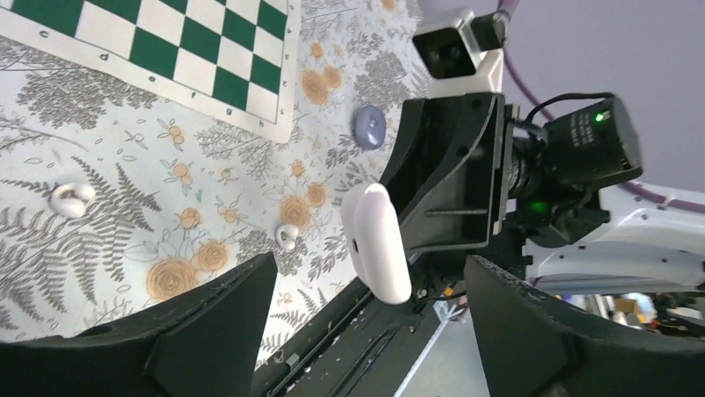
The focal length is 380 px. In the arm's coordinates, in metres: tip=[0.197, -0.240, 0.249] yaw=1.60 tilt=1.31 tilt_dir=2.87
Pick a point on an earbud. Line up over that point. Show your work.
Earbud: at (68, 206)
Going straight down, the gripper lands at: (152, 296)
Gap right in the picture ≈ -0.068 m
Gap up in the picture ≈ 0.056 m
Picture right, in the arm's axes = (cos(yaw), sin(yaw)) = (cos(1.60), sin(1.60)) = (-0.029, 1.000)
Picture up, in the arm's axes = (-sin(yaw), cos(yaw)) = (-1.000, -0.029)
Move = gap right × picture right + gap up × picture up = -0.068 × (-0.029, 1.000) + 0.056 × (-1.000, -0.029) = (-0.054, -0.070) m
Goal = tip + move = (0.197, -0.240) + (-0.054, -0.070) = (0.143, -0.310) m
Distance to move = √((-0.054)² + (-0.070)²) = 0.088 m
Lined up to begin with (within 0.02 m)? 0.088 ≥ 0.02, so no
